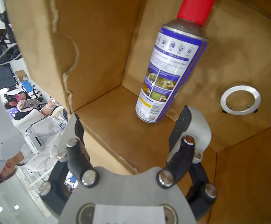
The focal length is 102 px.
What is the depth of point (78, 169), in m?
0.064
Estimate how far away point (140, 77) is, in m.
0.241
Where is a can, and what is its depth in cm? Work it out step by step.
Pixel: (169, 74)
Edge pixels: (154, 46), (193, 69)
Apparent span = √((193 - 154)² + (69 - 46)²) = 45 px
Real span ≈ 6.1 cm
Distance from the camera = focal length · real span / apparent span = 102 · 6.1 / 45 = 13.8 cm
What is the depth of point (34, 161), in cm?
67.2
